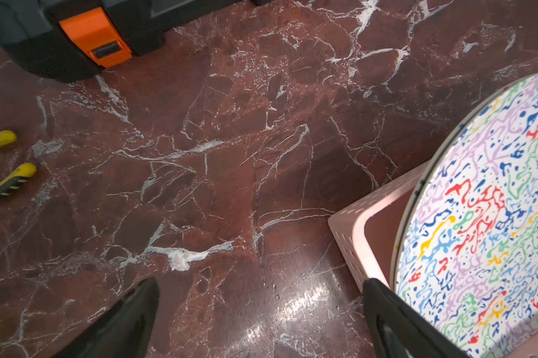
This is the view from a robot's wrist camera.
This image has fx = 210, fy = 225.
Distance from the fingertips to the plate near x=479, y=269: twenty-two centimetres.
